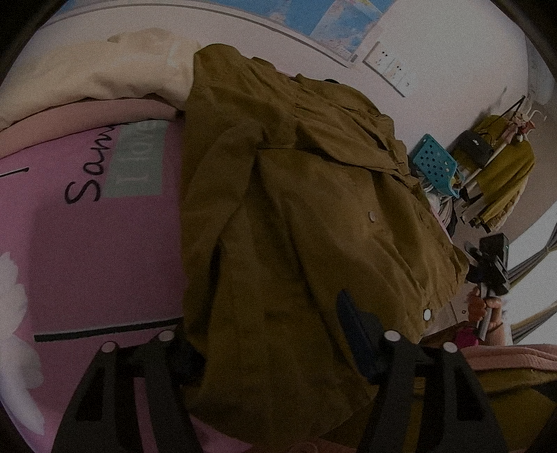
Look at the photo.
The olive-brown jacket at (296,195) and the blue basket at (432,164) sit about 95.7 centimetres from each other.
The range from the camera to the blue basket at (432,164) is 75.4 centimetres.
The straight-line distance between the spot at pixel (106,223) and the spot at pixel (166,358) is 11.5 centimetres.
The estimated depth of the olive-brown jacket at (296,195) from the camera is 16.4 centimetres.
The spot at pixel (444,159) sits 69.4 centimetres from the camera.
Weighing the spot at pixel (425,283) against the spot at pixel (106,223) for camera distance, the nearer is the spot at pixel (106,223).
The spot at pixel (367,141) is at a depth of 34.2 centimetres.
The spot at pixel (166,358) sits 6.0 centimetres from the camera.
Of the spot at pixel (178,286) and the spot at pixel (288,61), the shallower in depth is the spot at pixel (178,286).
